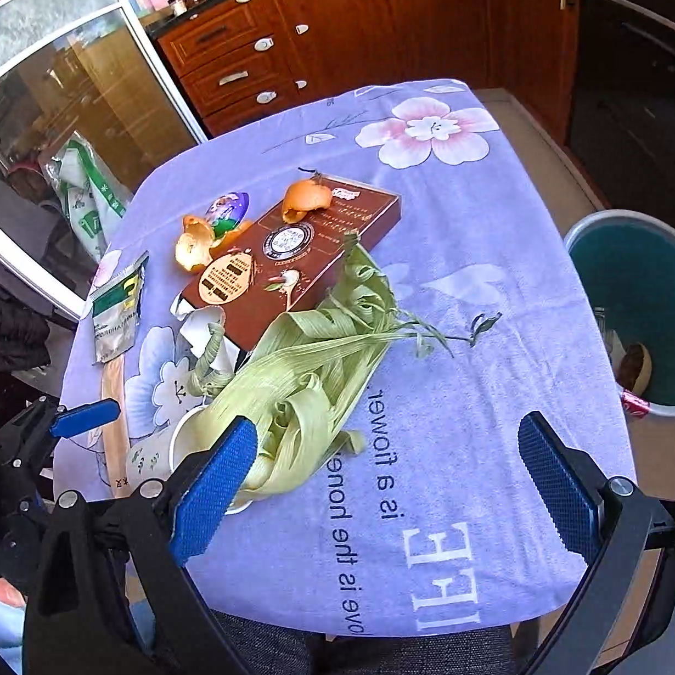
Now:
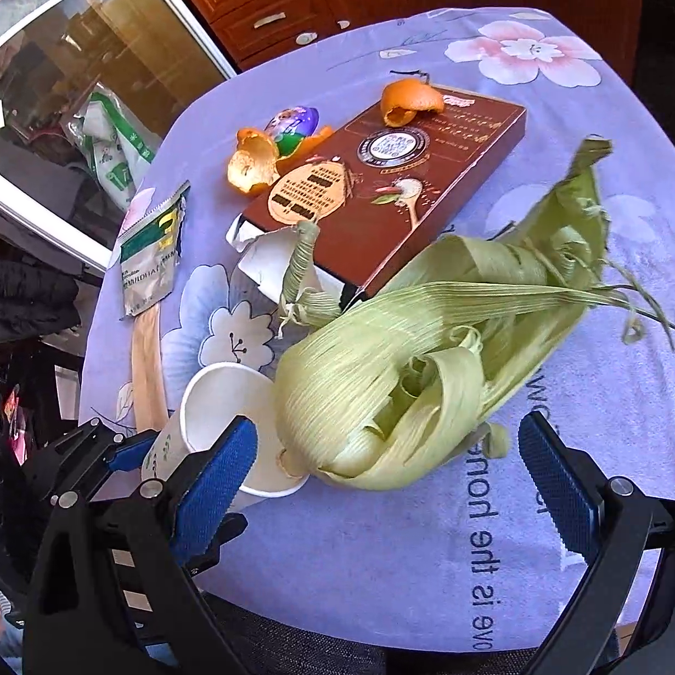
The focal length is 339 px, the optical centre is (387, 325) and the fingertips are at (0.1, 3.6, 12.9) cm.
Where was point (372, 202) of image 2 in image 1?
[265, 289]
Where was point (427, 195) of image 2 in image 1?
[301, 284]
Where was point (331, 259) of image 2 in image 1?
[235, 332]
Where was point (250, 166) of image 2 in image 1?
[194, 245]
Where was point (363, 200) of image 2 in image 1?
[259, 287]
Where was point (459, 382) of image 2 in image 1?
[309, 414]
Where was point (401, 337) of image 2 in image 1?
[268, 391]
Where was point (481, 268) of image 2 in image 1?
[307, 332]
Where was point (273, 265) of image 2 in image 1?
[202, 333]
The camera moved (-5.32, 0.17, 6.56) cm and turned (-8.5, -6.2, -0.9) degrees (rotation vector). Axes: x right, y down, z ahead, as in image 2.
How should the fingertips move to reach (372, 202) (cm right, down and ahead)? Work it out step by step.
In image 1: (265, 289)
Lens distortion: too large to triangulate
Estimated depth: about 16.2 cm
Right of the camera: about -0.8 cm
Down from the camera: about -6.2 cm
From the fingertips = (right, down, depth) - fingertips = (-0.8, -6.2, 16.2) - (0.1, 3.6, 12.9) = (-0.9, -9.8, 3.3) cm
Between the fingers? no
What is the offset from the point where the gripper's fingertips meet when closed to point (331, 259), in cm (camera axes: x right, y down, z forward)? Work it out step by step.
In image 1: (235, 332)
Lens distortion: too large to triangulate
Estimated depth: about 15.2 cm
Right of the camera: about -2.6 cm
Down from the camera: about -3.1 cm
From the fingertips = (right, down, depth) - fingertips = (-2.6, -3.1, 15.2) - (0.1, 3.6, 12.9) = (-2.7, -6.7, 2.3) cm
Between the fingers? no
